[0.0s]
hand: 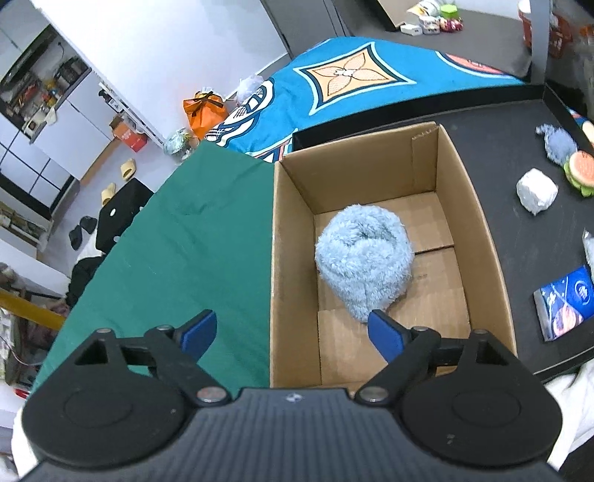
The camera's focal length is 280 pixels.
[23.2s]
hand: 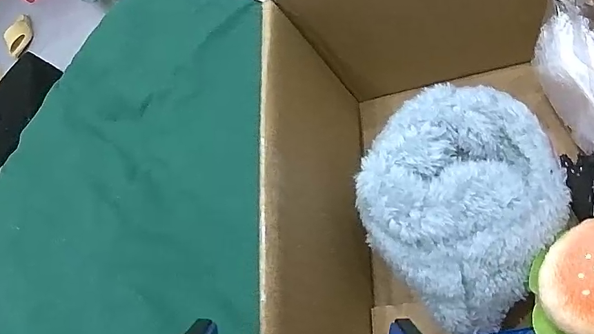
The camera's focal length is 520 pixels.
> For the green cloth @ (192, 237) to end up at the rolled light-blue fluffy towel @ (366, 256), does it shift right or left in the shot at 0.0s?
right
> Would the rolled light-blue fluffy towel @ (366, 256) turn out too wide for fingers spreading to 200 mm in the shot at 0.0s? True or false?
False
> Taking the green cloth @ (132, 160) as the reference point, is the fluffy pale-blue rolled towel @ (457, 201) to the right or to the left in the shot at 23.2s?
right
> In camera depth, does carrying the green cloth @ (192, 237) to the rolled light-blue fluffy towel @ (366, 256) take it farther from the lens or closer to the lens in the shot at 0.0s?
closer
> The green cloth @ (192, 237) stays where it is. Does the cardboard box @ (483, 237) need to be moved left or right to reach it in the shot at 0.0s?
left
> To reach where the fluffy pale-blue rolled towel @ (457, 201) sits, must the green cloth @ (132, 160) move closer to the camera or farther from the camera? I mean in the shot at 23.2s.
closer
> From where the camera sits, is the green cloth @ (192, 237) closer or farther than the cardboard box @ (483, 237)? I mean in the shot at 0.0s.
farther
